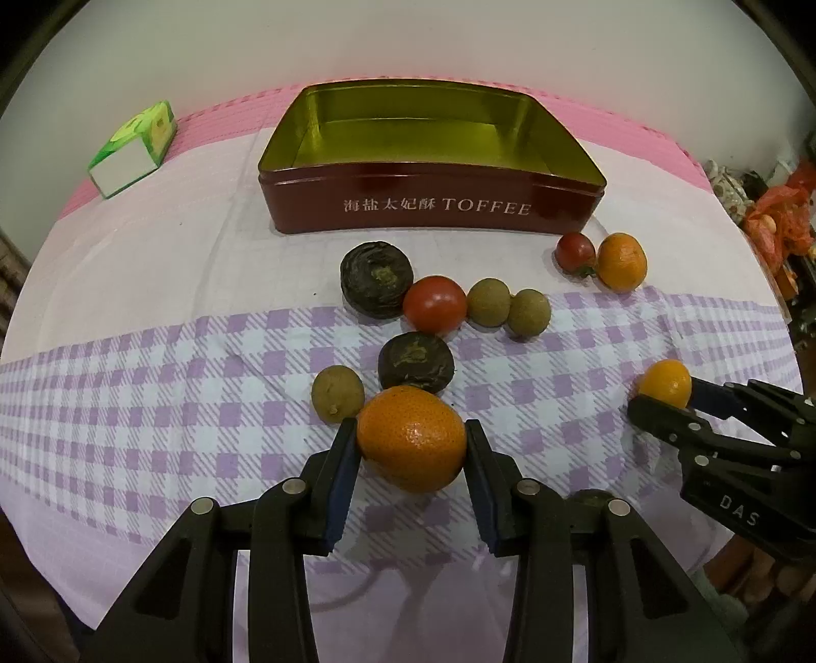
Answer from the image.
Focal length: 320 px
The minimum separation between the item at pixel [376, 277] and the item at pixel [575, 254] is 10.0 cm.
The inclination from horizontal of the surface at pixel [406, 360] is 10 deg.
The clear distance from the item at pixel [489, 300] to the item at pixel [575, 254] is 5.8 cm.
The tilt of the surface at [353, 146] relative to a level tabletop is 0 deg.
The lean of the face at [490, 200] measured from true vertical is 3 deg.
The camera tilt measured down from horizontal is 63 deg.
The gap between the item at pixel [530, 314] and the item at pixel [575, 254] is 4.7 cm.
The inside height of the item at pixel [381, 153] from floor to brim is 4.8 cm.
